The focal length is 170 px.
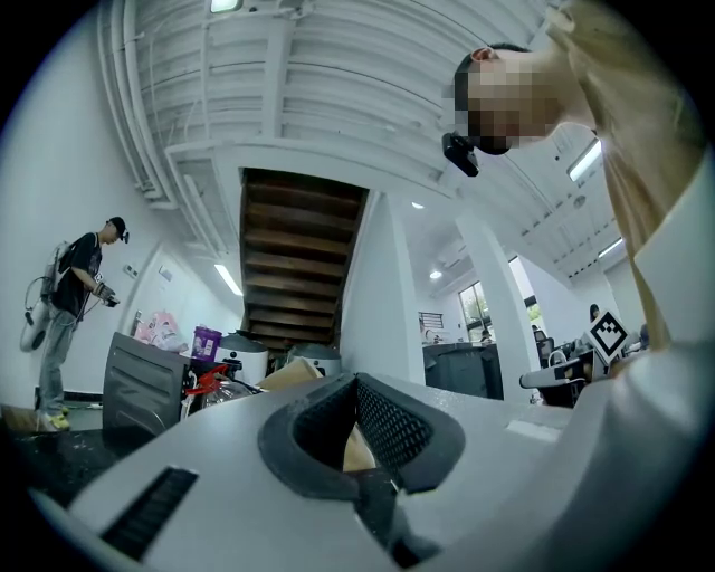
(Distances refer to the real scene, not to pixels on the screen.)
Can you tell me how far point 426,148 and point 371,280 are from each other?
1.427 metres

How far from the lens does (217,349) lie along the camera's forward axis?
2.609 feet

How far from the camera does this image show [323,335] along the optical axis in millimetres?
2535

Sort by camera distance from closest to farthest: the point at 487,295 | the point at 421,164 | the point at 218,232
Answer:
the point at 487,295, the point at 421,164, the point at 218,232

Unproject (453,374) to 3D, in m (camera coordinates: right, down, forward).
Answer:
(0.607, 0.559, 0.918)

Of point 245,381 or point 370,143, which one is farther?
point 370,143

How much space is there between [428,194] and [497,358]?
5.461 feet

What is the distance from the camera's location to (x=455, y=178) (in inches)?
54.56

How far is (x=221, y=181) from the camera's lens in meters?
1.266

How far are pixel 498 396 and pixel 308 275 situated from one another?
2367 mm

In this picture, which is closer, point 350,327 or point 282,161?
point 282,161

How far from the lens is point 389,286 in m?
1.200

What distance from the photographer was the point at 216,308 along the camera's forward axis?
3.041 meters

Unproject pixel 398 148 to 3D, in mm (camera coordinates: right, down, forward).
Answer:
(389, -1326, 1316)

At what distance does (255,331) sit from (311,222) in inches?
70.18

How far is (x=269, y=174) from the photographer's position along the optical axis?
1.463m

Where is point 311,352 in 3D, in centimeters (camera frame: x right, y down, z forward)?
(-42.1, 59.9, 145.2)

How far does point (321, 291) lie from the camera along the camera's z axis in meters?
2.134

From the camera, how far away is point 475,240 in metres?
1.432

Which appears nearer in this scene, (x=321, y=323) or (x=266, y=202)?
(x=266, y=202)

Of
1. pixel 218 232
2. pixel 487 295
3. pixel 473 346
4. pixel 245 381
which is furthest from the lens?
pixel 218 232

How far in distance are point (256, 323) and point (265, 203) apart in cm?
169.8

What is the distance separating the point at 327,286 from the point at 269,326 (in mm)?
1124
